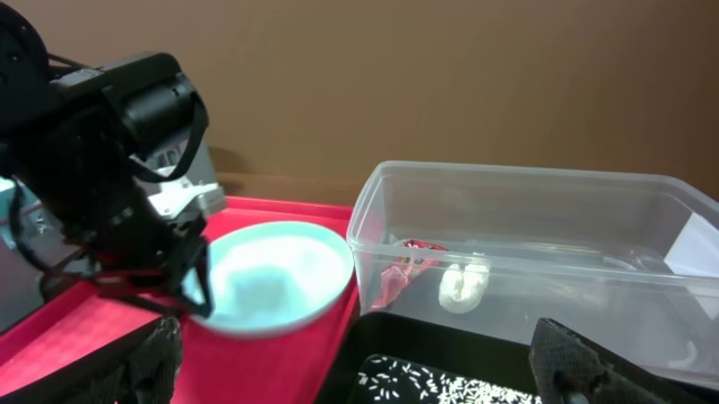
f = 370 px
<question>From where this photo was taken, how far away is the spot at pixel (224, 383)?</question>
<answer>Roughly 0.291 meters</answer>
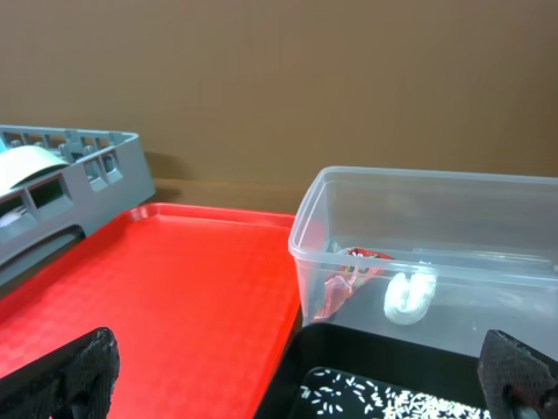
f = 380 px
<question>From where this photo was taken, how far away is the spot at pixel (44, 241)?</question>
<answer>Roughly 0.478 meters</answer>
